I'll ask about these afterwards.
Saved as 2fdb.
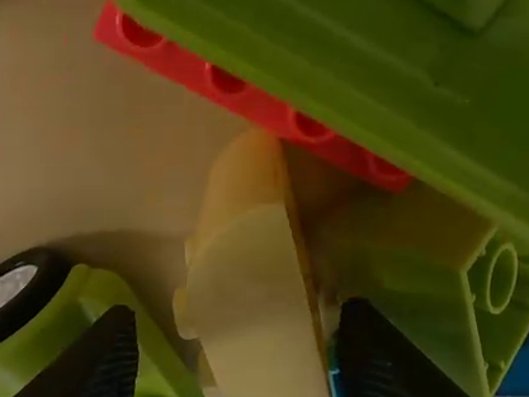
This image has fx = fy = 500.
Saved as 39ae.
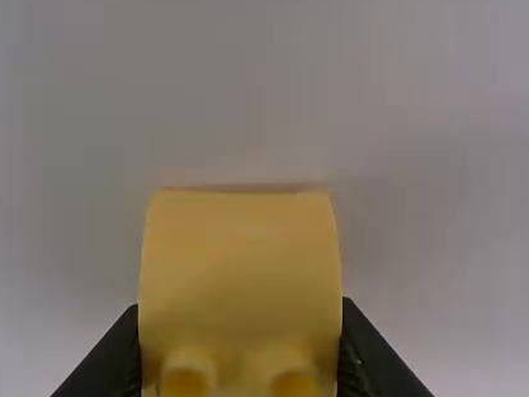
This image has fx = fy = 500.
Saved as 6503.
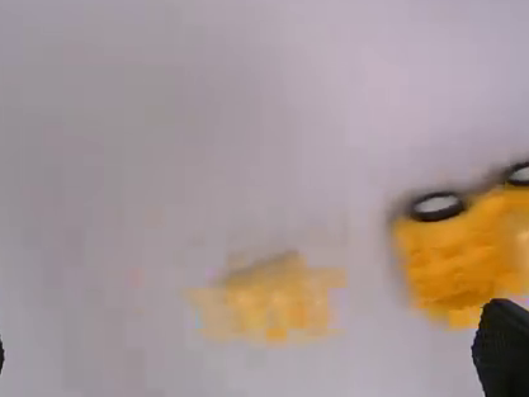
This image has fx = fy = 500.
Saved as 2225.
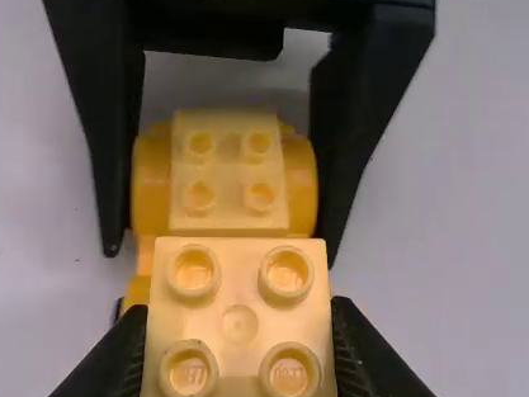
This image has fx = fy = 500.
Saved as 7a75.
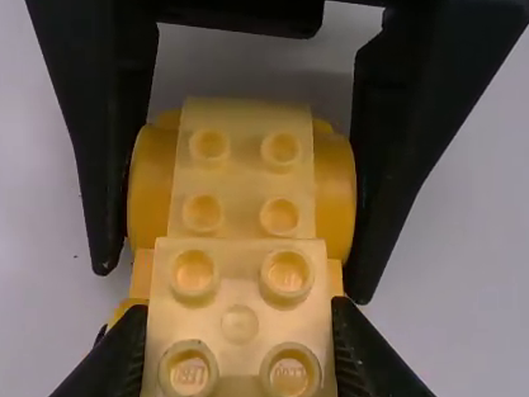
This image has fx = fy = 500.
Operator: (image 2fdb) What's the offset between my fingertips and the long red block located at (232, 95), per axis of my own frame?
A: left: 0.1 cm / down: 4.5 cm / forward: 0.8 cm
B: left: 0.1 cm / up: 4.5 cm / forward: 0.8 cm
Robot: B
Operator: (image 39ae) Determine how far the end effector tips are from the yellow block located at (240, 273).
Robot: 2.6 cm
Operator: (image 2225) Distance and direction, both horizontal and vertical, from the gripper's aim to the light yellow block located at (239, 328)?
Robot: left: 0.0 cm / up: 1.0 cm
